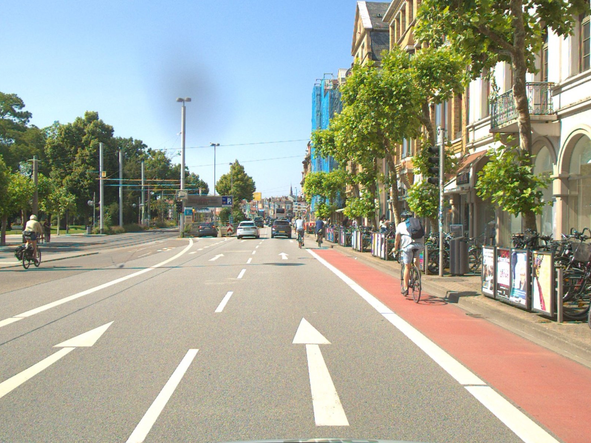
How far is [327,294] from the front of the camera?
12.7 m

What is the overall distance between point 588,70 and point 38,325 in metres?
15.1

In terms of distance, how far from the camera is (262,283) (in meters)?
14.9

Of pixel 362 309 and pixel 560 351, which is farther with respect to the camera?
pixel 362 309

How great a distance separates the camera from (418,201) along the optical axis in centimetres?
2058

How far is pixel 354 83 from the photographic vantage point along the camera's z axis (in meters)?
21.4

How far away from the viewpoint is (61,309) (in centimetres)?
1067

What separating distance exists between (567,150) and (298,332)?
1296cm

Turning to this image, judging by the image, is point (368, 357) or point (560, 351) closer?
point (368, 357)

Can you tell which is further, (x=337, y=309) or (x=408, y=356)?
(x=337, y=309)

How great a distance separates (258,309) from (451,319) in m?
3.22

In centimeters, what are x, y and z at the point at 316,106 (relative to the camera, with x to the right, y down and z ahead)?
(263, -1416, 7672)

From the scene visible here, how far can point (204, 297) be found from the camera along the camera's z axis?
12.1m

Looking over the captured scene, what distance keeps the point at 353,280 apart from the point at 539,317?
22.7 ft

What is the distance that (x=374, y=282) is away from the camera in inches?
605

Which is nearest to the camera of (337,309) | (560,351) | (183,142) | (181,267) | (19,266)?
(560,351)

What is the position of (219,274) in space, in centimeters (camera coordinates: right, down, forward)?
(-218, 147, 1726)

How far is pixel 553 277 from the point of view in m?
8.96

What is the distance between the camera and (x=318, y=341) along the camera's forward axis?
7.65 meters

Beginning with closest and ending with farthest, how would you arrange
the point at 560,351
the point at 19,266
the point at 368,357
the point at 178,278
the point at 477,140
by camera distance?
1. the point at 368,357
2. the point at 560,351
3. the point at 178,278
4. the point at 19,266
5. the point at 477,140

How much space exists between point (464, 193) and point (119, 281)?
17.5 meters

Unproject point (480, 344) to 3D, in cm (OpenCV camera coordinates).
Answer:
(234, 149, 755)

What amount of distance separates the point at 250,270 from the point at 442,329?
417 inches
